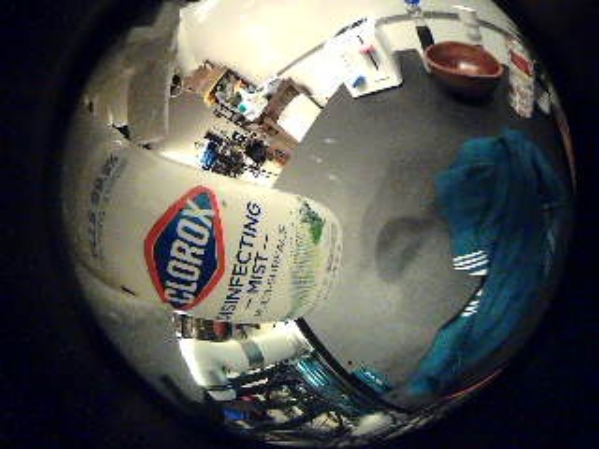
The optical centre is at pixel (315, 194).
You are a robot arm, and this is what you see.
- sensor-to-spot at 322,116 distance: 47cm
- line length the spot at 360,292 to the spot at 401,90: 47cm
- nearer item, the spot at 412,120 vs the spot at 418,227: The spot at 418,227
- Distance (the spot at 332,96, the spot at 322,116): 11cm
